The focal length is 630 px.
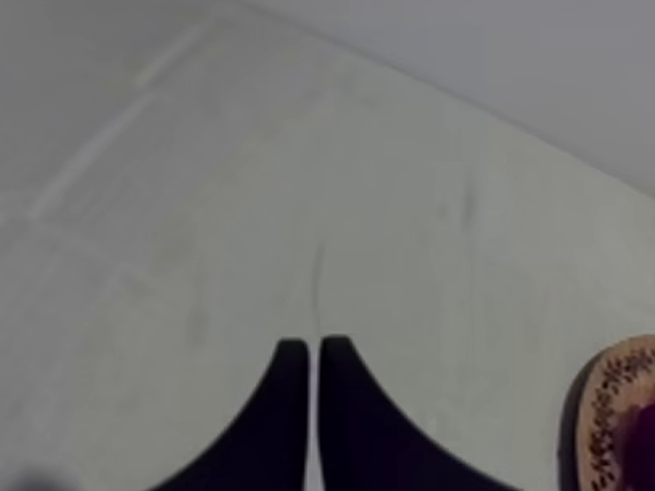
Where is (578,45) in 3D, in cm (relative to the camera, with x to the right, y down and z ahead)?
(26.9, -21.1, 60.2)

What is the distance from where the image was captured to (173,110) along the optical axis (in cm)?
49.9

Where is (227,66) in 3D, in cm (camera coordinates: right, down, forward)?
(-9.5, -17.1, 57.4)

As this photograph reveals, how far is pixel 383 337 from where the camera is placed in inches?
15.20

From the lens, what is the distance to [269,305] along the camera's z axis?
37.8cm

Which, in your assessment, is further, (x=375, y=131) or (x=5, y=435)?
(x=375, y=131)

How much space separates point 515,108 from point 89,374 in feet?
1.756

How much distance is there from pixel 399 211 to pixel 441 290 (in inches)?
3.26

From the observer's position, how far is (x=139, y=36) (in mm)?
573

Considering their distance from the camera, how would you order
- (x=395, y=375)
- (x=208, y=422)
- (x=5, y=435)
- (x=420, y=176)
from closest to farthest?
1. (x=5, y=435)
2. (x=208, y=422)
3. (x=395, y=375)
4. (x=420, y=176)

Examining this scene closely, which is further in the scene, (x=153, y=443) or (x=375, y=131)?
(x=375, y=131)

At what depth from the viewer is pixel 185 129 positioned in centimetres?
48.3

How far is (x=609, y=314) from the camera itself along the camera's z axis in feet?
1.548

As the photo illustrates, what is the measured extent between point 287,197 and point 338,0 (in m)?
0.306

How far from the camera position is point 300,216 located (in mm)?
447

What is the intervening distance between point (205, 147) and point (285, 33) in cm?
25.3

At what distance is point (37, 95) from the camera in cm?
46.6

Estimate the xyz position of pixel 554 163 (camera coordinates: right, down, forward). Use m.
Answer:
(0.243, -0.087, 0.632)

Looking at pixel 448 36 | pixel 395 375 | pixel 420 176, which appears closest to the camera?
pixel 395 375

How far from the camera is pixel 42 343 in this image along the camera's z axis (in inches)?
12.19

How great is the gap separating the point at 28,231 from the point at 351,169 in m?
0.258

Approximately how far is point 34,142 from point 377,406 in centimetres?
41.3

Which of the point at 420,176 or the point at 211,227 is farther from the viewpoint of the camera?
the point at 420,176
